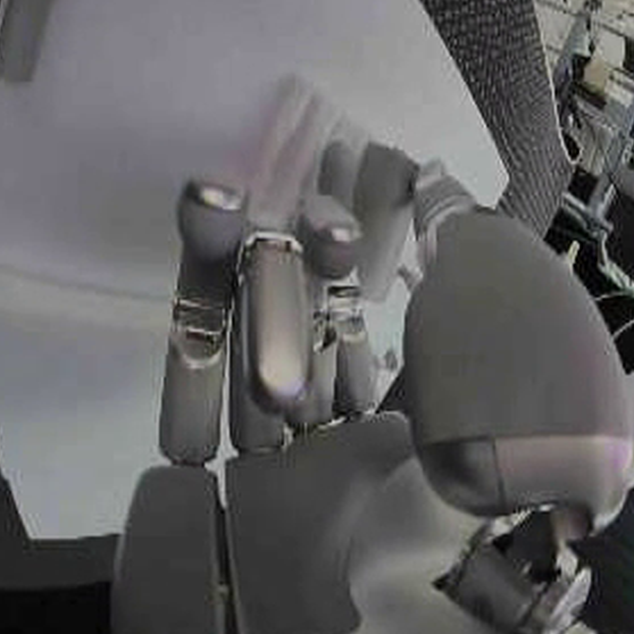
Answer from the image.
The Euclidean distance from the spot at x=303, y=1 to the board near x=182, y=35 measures 50 millimetres.
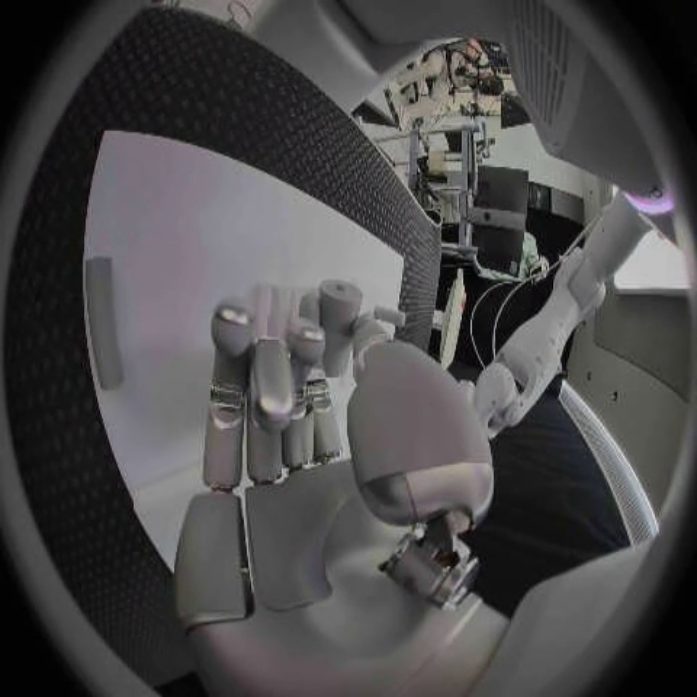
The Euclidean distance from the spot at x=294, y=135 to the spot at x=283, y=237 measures 73 millimetres.
